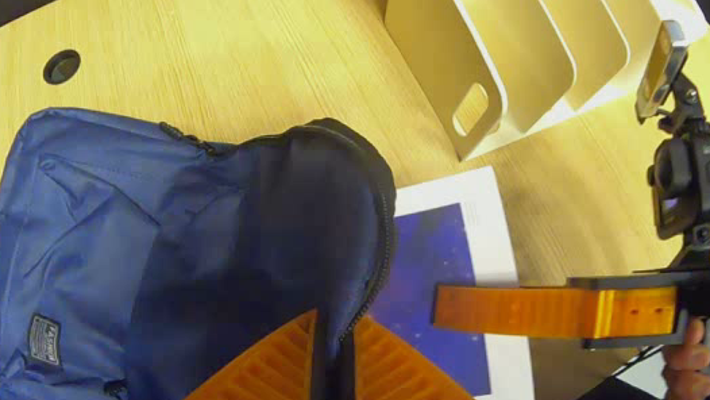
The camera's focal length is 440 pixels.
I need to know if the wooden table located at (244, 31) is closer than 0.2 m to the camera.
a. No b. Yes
a
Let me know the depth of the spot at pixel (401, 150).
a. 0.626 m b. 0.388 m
b
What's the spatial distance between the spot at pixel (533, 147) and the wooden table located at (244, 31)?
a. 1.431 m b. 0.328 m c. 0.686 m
b
